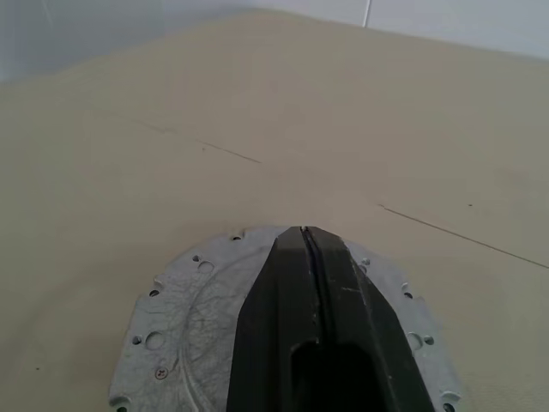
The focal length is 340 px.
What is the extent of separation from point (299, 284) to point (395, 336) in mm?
20

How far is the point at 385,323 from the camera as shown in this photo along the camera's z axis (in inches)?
2.47

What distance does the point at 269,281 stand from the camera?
7.2 centimetres

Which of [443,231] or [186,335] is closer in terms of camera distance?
[186,335]

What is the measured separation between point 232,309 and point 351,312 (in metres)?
0.04

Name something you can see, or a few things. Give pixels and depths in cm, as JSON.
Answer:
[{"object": "lid", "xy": [193, 313], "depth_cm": 9.3}]

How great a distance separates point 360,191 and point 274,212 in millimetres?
60

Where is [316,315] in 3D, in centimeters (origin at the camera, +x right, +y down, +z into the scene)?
(0.7, 2.0, 6.2)

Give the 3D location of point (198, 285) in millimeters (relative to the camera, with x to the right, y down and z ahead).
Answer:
(-23, 23, 102)

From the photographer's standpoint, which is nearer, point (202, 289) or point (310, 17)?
point (202, 289)

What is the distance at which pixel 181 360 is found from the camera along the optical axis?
0.08 metres

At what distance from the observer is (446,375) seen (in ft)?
0.28

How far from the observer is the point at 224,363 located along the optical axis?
0.08 metres

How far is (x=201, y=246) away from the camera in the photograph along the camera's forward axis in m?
0.12

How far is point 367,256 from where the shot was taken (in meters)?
0.12

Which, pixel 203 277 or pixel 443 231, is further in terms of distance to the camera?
pixel 443 231

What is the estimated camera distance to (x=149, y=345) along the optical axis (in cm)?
8.7
